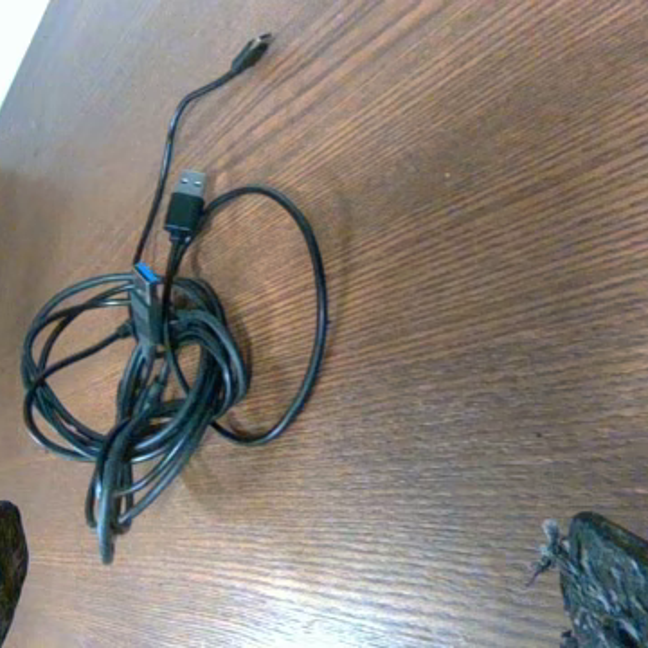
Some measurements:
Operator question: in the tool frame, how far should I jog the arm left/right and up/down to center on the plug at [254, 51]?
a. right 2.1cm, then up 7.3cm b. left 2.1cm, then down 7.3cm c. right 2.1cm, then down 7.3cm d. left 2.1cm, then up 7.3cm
d
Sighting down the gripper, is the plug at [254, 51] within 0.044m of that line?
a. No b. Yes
a
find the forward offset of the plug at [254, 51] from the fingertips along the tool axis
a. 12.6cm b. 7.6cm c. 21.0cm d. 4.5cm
c
